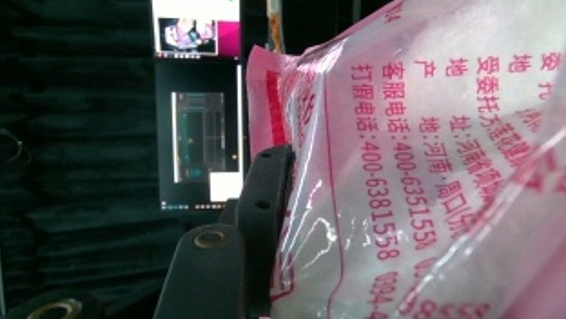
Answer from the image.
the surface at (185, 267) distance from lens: 0.2 feet
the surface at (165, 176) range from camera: 6.3 feet
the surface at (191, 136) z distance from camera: 6.2 feet
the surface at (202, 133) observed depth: 6.2 feet
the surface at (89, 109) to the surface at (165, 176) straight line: 1.8 feet
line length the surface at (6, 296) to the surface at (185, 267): 8.4 feet
